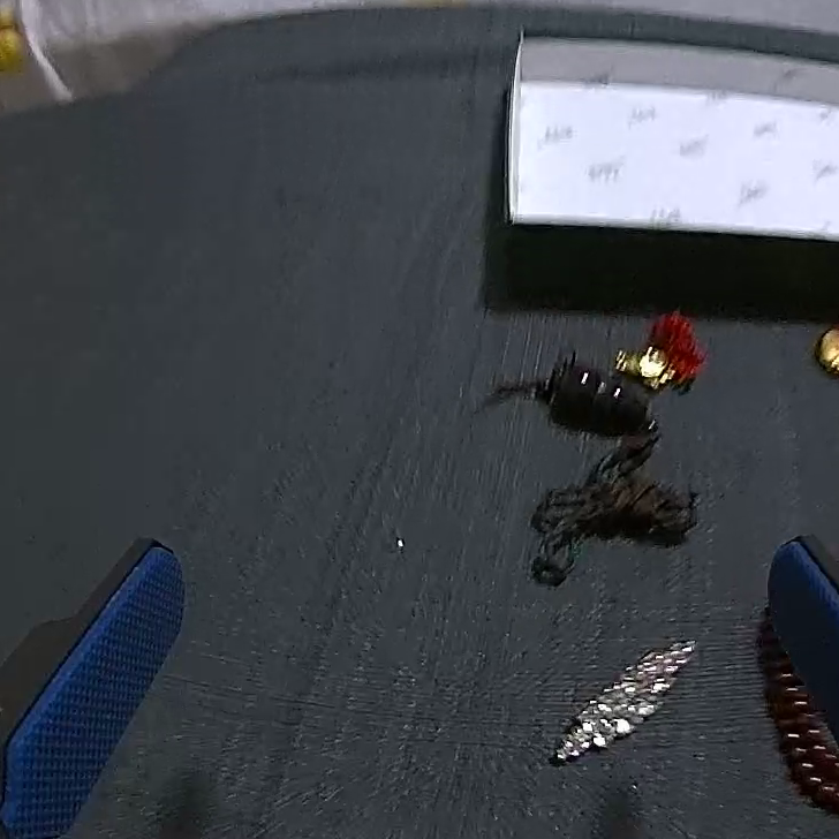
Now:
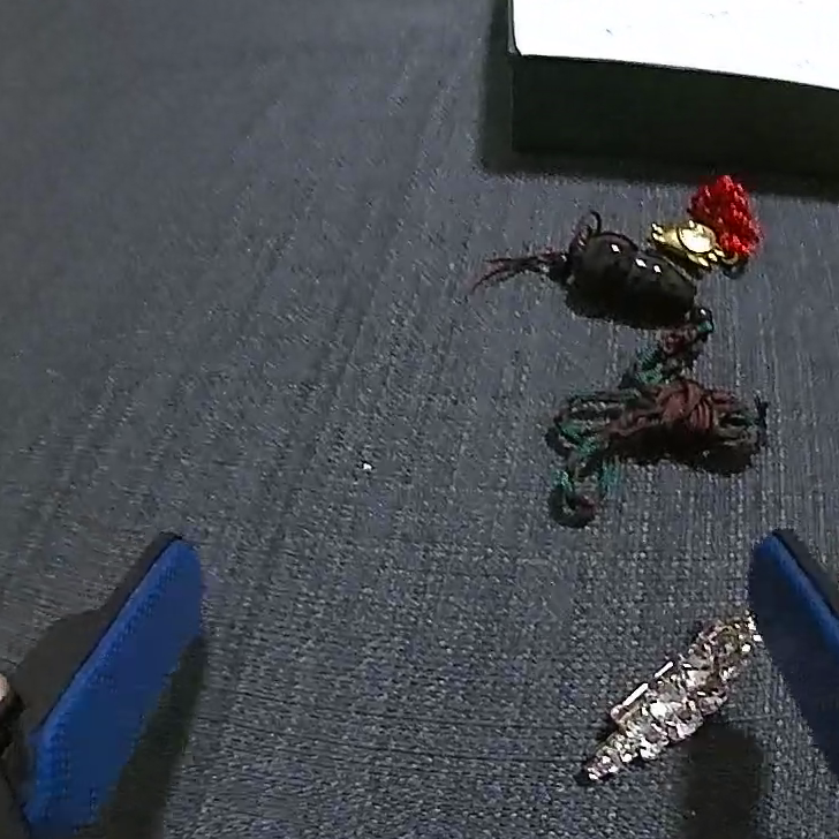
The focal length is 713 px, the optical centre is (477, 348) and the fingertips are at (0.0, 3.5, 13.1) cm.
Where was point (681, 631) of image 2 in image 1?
[627, 659]
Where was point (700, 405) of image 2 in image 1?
[643, 495]
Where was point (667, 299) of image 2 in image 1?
[624, 416]
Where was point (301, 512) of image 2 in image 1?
[352, 575]
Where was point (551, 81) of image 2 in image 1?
[539, 236]
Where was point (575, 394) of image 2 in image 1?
[553, 489]
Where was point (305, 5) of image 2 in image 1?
[331, 148]
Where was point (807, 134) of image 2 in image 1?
[751, 269]
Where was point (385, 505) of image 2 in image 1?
[413, 570]
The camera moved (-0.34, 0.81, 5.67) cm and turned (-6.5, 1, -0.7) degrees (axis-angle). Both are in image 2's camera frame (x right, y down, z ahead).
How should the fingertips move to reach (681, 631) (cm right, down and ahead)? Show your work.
Match in image 1: (627, 659)
Lens distortion: significant, but it mostly cancels in the depth
With the camera's turn undone = (627, 659) rotated by (6.5, -1, 0.7) degrees = (605, 568)
Parallax in x = 605 - 681 = -76 px
Pixels from centre = 605 - 477 = 128 px
Depth = (focal length * move right - pixels from centre * move ahead) / parallax = (713 * (-0.34) - 128 * 5.67) / (-76) = (-242.42 - 725.76) / (-76) = -968.18 / (-76) = 12.7 cm
Right of the camera ~ 4.0 cm
Down from the camera ~ 5.5 cm
From the fingertips = (right, down, depth) - fingertips = (4.0, 5.5, 12.7) - (0.0, 3.5, 13.1) = (4.0, 2.0, -0.4) cm
Would closing now pinch that exact spot? no
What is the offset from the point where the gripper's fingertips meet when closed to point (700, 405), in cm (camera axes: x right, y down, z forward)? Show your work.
Match in image 1: (643, 495)
Lens distortion: small
With the camera's turn undone = (643, 495) rotated by (6.5, -1, 0.7) degrees = (626, 414)
Parallax in x = 626 - 700 = -74 px
Pixels from centre = 626 - 477 = 149 px
Depth = (focal length * move right - pixels from centre * move ahead) / parallax = (713 * (-0.34) - 149 * 5.67) / (-74) = (-242.42 - 844.83) / (-74) = -1087.25 / (-74) = 14.7 cm
Right of the camera ~ 4.8 cm
Down from the camera ~ 1.2 cm
From the fingertips = (right, down, depth) - fingertips = (4.8, 1.2, 14.7) - (0.0, 3.5, 13.1) = (4.8, -2.3, 1.6) cm
Would closing now pinch that exact spot? no
